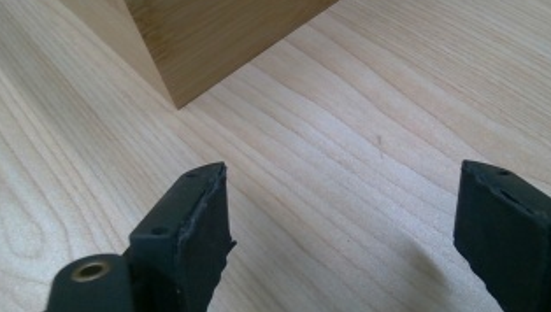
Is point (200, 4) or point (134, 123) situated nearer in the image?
point (200, 4)

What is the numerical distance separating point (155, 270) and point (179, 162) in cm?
7.2

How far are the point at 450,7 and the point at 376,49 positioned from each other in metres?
0.04

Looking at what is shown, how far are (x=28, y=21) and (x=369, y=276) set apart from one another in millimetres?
183

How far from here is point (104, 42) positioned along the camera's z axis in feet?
0.56

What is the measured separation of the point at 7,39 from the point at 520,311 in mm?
211

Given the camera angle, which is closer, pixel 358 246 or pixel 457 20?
pixel 358 246

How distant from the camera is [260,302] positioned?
0.11 meters

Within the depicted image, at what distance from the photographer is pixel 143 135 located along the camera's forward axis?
143 mm

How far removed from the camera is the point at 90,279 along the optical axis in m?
0.06

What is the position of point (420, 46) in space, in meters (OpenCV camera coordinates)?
(0.061, -0.046, 0.156)

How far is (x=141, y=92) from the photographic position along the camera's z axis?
154mm

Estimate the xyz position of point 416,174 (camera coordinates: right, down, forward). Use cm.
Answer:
(4.8, 0.6, 12.6)

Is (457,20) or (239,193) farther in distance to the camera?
(457,20)

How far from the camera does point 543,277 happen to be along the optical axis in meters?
0.06

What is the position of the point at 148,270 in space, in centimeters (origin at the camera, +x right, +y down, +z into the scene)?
(-2.2, 2.0, 6.8)

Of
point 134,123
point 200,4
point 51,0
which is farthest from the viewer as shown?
point 51,0

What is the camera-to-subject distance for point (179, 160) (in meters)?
0.14

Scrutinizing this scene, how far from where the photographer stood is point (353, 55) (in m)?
0.16

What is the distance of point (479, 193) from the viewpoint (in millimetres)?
76

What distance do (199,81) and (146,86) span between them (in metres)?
0.02

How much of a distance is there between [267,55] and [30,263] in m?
0.11

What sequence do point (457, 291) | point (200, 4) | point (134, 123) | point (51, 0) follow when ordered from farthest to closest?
point (51, 0) > point (134, 123) > point (200, 4) > point (457, 291)
